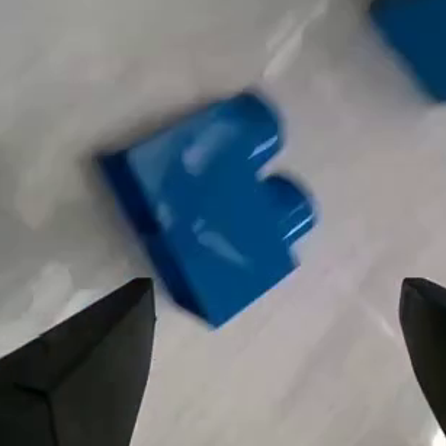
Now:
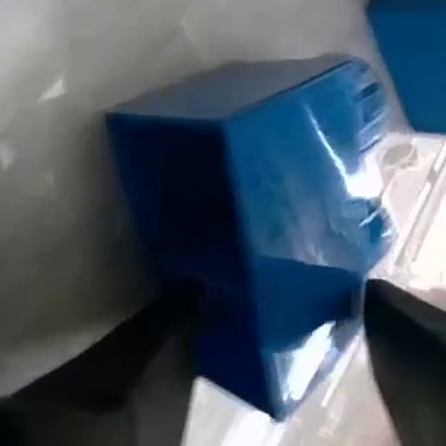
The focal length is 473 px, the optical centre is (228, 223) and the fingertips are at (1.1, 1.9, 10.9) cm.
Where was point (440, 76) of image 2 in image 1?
[436, 52]
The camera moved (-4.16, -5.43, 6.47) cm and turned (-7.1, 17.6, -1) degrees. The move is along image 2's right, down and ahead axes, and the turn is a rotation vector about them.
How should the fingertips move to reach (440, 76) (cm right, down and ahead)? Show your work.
Same point in image 1: (436, 52)
Lens distortion: small
With the camera's turn undone = (436, 52) rotated by (7.1, -17.6, 1) degrees = (288, 2)
Parallax in x = 288 − 440 = -152 px
Pixels from centre = 288 − 228 = 60 px
Depth = (focal length × move right − pixels from centre × move ahead) ÷ parallax = (473 × (-4.16) − 60 × 6.47) ÷ (-152) = (-1967.68 − 388.2) ÷ (-152) = -2355.88 ÷ (-152) = 15.5 cm
Right of the camera = (x − centre x) × depth ÷ focal length = (440 − 228) × 15.5 ÷ 473 = 6.9 cm
Down from the camera = (y − centre y) × depth ÷ focal length = (76 − 223) × 15.5 ÷ 473 = -4.8 cm
From the fingertips = (right, down, depth) − fingertips = (6.9, -4.8, 15.5) − (1.1, 1.9, 10.9) = (5.8, -6.7, 4.6) cm
If I closed now, would that point be between the fingertips? no
